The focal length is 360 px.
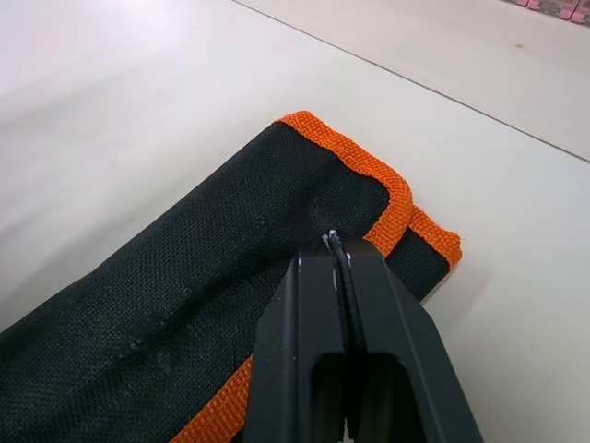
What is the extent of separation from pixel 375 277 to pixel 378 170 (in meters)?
0.059

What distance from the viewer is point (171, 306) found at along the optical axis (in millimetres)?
91

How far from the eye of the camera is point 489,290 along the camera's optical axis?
10.6cm

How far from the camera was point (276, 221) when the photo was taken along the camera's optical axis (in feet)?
0.350

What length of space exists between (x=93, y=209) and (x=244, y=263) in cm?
7.0

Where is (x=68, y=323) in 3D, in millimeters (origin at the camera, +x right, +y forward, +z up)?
(-57, 91, -27)

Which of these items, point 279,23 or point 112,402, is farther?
point 279,23

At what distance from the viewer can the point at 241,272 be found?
0.320 ft

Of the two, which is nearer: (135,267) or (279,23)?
(135,267)

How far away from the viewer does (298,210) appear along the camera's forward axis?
11.1 centimetres

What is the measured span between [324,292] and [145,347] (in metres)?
0.049

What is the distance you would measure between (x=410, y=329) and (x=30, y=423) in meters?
0.083

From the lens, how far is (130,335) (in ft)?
0.285

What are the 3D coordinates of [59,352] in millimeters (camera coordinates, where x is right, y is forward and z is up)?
(-57, 86, -32)

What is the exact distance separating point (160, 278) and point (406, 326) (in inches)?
2.53

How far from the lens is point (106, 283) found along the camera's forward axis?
9.7cm

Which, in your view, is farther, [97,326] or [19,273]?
[19,273]

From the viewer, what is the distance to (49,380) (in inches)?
3.24

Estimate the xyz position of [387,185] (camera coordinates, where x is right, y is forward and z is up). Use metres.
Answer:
(0.030, 0.117, 0.011)

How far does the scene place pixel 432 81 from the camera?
0.170 metres

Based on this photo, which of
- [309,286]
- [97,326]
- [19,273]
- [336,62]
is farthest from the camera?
[336,62]

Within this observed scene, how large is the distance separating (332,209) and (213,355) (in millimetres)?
55

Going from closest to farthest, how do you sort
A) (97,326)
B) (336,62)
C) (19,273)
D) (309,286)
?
(309,286)
(97,326)
(19,273)
(336,62)
